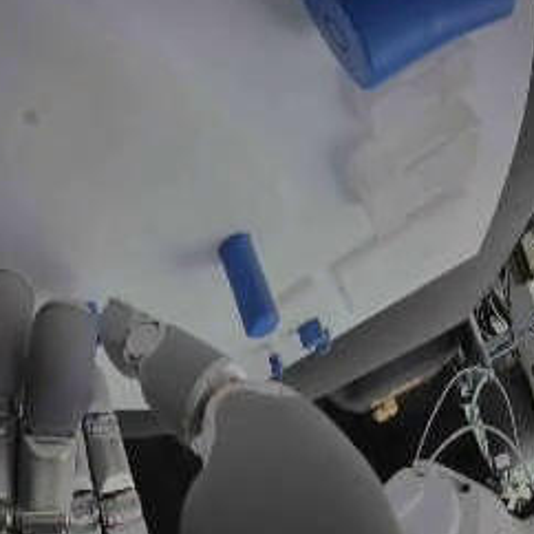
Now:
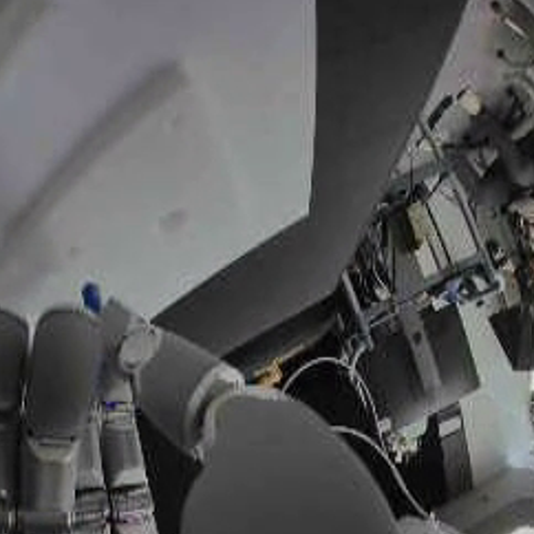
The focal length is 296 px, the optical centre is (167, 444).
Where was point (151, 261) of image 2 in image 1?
[400, 276]
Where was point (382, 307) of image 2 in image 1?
[502, 339]
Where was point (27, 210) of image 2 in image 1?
[385, 231]
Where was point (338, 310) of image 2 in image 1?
[459, 341]
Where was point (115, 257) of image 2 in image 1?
[391, 269]
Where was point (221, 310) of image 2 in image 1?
[398, 324]
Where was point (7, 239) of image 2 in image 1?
[369, 242]
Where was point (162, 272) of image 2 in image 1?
[397, 285]
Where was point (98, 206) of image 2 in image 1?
[406, 238]
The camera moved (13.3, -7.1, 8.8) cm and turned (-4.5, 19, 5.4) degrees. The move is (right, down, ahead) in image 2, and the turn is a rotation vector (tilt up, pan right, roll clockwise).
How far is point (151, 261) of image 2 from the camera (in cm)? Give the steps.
Match in image 1: (400, 276)
Lens distortion: too large to triangulate
Depth by eye ≈ 16.3 cm
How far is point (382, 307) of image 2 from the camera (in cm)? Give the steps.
Match in image 1: (502, 339)
Lens distortion: too large to triangulate
Depth by eye ≈ 89.0 cm
